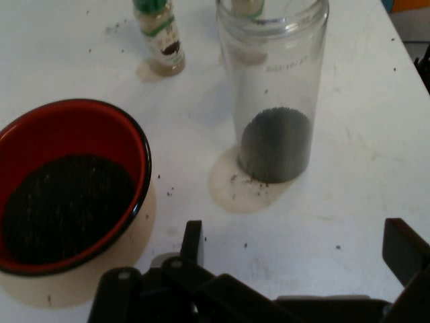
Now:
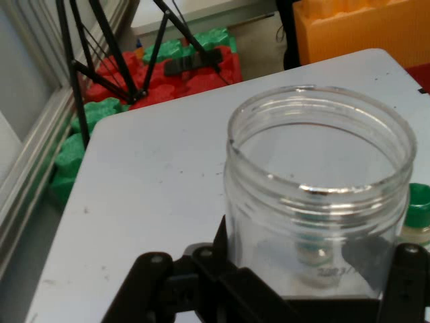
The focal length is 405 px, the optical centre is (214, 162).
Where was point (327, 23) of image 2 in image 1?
out of view
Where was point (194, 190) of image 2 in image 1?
out of view
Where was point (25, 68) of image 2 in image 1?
out of view
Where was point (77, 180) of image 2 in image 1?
out of view
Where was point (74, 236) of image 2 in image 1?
out of view
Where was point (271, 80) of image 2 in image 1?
out of view
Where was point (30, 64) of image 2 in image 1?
out of view
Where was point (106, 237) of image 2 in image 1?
out of view
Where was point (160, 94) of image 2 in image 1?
out of view
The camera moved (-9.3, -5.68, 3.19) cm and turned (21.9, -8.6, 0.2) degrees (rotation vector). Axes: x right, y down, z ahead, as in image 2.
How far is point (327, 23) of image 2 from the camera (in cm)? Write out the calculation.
Match in image 1: out of view, so can't triangulate
Depth by eye ≈ 81.2 cm
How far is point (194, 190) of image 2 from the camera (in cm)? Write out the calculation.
Match in image 1: out of view, so can't triangulate
Depth by eye ≈ 59.2 cm
